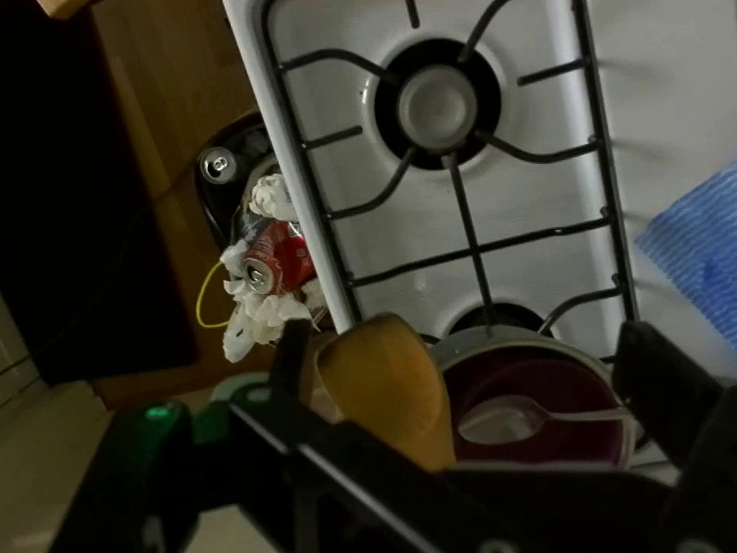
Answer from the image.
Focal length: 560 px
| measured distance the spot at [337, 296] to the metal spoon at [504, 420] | 176 millimetres |
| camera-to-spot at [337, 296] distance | 500 millimetres |
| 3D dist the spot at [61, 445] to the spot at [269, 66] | 1440 millimetres |
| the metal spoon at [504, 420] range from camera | 418 millimetres |
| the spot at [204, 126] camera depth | 1382 millimetres |
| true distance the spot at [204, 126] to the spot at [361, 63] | 1055 millimetres |
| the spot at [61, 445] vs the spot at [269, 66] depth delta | 1061 millimetres |
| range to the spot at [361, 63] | 428 millimetres |
